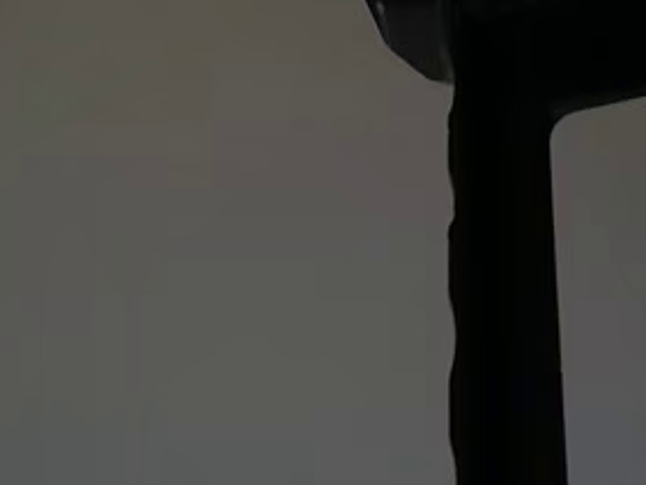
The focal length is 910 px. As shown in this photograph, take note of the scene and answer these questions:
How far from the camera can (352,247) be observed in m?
0.323

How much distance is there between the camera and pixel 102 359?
0.283 metres

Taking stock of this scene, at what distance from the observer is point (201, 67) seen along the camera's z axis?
329mm

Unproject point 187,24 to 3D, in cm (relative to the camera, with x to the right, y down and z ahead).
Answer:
(-4.8, -7.9, 33.3)

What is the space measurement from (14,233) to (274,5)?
0.128 m

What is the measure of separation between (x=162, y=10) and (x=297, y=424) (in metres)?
0.153

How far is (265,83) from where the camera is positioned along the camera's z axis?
33.5 cm

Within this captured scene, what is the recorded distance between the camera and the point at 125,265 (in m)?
0.295

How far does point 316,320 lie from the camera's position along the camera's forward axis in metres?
0.309

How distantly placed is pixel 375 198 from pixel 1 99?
12.7cm

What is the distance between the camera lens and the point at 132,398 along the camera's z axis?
11.12 inches

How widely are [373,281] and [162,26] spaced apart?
0.117 metres

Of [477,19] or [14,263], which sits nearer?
[477,19]

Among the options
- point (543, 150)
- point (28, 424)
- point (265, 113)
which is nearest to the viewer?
point (543, 150)

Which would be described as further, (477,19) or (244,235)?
(244,235)

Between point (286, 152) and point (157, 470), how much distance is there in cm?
11.4

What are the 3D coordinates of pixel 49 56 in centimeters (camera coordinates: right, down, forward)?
(-8.9, -6.2, 31.2)

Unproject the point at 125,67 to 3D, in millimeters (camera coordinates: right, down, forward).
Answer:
(-66, -60, 319)

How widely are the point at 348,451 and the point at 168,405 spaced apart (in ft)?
0.189

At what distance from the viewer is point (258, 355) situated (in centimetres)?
29.9

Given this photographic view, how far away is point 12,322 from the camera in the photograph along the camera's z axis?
0.279 metres

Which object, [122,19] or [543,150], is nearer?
[543,150]

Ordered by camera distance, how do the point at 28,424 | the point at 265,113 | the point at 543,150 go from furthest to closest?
the point at 265,113 → the point at 28,424 → the point at 543,150
